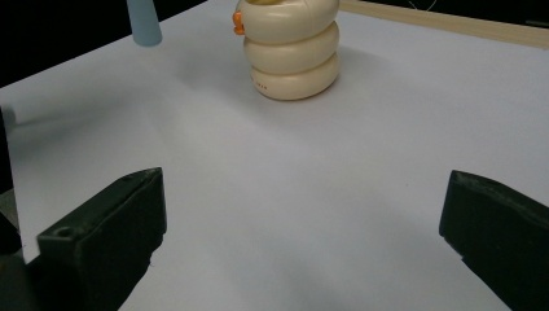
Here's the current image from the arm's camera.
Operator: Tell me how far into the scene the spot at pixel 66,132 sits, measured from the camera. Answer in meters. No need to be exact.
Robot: Roughly 0.34 m
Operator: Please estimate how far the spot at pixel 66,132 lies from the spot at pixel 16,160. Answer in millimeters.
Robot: Roughly 59 mm
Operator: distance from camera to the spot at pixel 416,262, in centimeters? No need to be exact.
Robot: Roughly 18 cm
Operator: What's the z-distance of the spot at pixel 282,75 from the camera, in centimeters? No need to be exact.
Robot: Roughly 28 cm
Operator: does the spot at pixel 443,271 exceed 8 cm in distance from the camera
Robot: Yes
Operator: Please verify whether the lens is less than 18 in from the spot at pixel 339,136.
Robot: Yes
